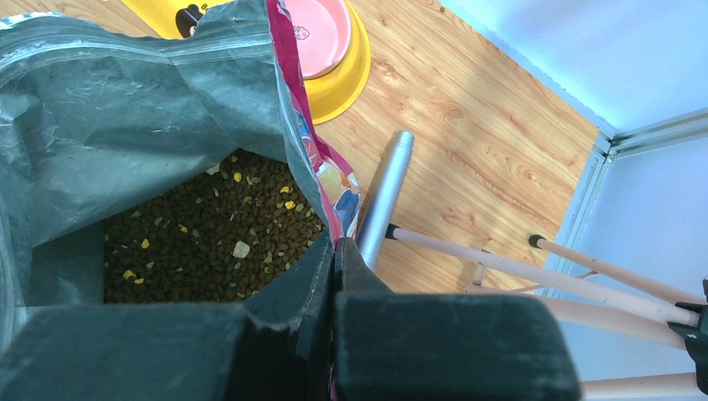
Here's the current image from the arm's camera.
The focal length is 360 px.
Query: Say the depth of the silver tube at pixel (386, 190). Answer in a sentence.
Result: I'd estimate 45.0 cm.
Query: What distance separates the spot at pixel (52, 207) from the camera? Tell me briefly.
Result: Somewhere near 20.8 cm.
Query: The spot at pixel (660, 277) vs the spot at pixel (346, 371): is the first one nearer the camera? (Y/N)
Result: N.
